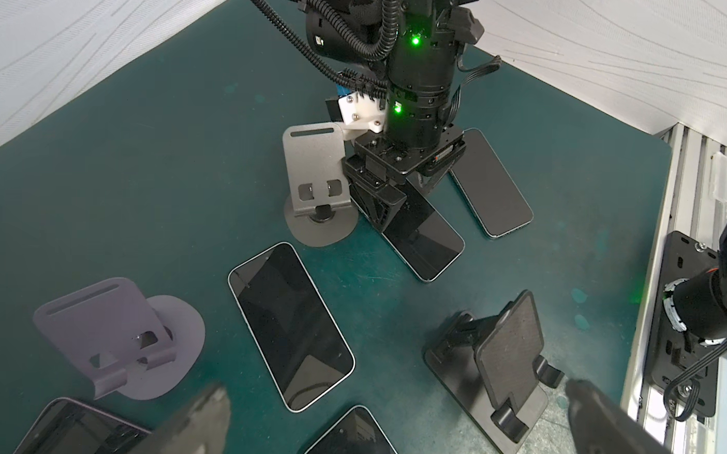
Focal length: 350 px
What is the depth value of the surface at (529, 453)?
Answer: 32.2 centimetres.
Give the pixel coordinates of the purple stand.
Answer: (121, 332)
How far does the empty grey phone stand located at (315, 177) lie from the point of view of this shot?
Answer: 35.0 centimetres.
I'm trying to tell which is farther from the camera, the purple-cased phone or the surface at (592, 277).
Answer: The camera can't see the purple-cased phone from here.
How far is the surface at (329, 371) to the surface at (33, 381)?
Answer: 25.3 centimetres.
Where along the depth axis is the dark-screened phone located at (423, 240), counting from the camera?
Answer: 40.6 centimetres.
